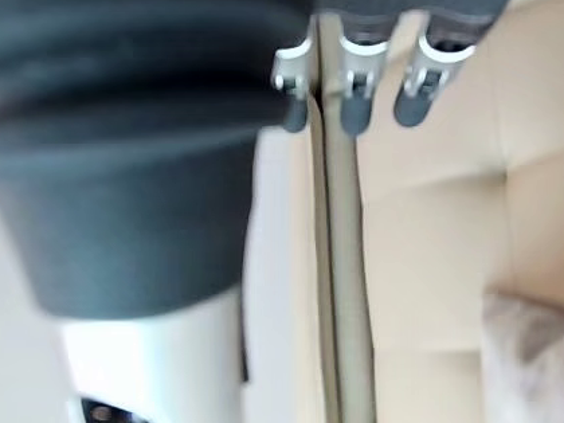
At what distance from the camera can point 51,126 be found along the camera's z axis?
0.064m

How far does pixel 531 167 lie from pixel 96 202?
1.567 ft

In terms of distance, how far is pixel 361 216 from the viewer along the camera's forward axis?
0.615m

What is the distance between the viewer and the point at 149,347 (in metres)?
0.105

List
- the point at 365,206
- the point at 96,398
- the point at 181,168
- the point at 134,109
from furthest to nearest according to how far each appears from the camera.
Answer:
the point at 365,206 → the point at 96,398 → the point at 181,168 → the point at 134,109

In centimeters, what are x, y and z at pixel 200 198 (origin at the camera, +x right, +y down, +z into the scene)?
(-1.9, -0.3, 9.4)

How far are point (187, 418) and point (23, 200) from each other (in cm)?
7.0

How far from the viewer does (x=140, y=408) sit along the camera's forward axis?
0.356 feet

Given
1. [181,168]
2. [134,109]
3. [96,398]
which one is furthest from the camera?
[96,398]

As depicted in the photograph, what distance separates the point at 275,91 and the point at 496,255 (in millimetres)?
451

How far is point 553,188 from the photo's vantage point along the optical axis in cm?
42.6

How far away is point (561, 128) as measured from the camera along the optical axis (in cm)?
43.4

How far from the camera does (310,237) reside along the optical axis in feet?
2.062

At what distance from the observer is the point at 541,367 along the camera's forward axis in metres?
0.292

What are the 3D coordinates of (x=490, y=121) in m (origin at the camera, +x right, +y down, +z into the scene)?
(0.250, -0.108, 0.481)

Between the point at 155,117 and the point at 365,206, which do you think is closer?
the point at 155,117

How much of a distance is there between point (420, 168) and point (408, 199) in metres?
0.043

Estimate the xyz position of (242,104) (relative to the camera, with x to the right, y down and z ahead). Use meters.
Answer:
(-0.006, -0.018, 0.067)

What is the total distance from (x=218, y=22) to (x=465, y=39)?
0.246 feet

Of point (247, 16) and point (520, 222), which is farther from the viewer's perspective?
point (520, 222)

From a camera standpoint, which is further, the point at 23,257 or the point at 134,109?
the point at 23,257

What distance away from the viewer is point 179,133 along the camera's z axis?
6.5 centimetres

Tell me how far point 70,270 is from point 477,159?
485mm
